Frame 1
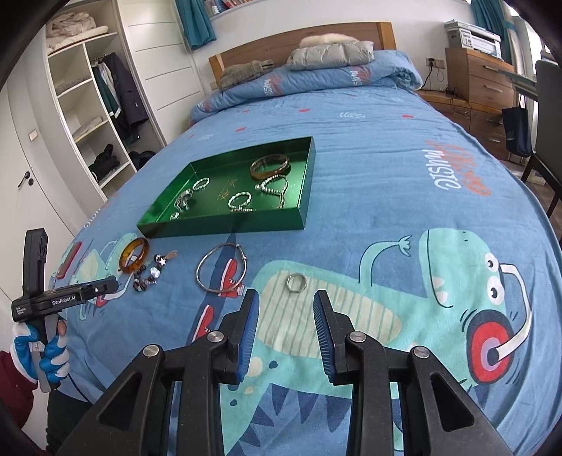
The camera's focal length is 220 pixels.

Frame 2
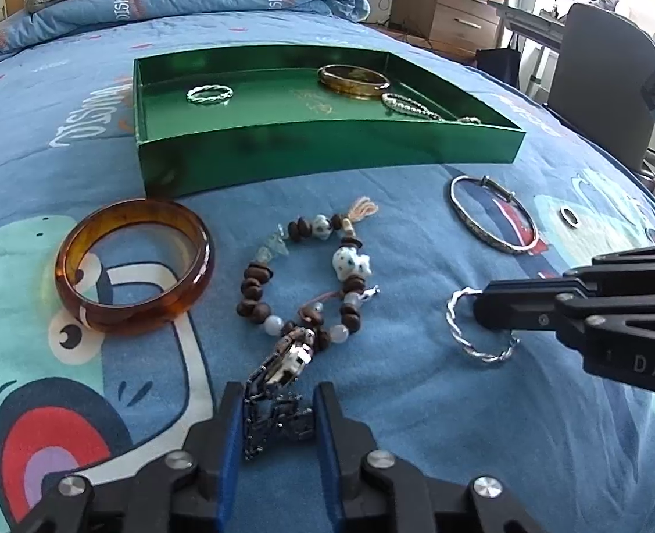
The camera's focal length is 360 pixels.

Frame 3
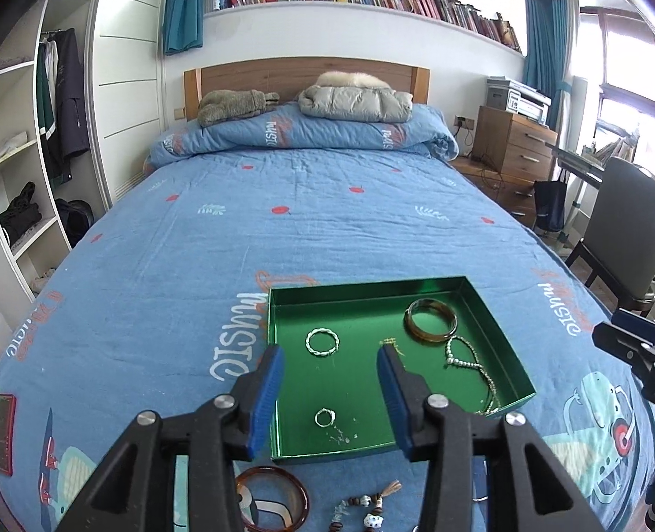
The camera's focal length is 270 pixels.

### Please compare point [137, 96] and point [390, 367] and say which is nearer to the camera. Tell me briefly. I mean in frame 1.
Point [390, 367], it seems.

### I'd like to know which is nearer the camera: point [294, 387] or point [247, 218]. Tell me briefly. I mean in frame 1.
Closer: point [294, 387]

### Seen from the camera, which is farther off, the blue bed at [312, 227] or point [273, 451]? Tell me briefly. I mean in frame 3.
The blue bed at [312, 227] is more distant.

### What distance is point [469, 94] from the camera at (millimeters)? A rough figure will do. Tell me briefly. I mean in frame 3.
Estimated at 1462 millimetres.

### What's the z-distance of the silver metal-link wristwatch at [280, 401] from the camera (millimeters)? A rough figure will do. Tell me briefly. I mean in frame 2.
I'd say 109 millimetres.

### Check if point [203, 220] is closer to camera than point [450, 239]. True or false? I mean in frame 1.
False.

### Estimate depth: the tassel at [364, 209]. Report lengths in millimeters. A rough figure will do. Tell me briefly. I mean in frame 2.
Roughly 188 millimetres.

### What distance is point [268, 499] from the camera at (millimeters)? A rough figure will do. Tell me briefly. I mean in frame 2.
It's 94 millimetres away.

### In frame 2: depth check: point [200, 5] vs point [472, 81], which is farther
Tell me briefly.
Point [200, 5], I'd say.

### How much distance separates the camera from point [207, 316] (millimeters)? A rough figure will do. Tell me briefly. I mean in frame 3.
Around 354 millimetres.

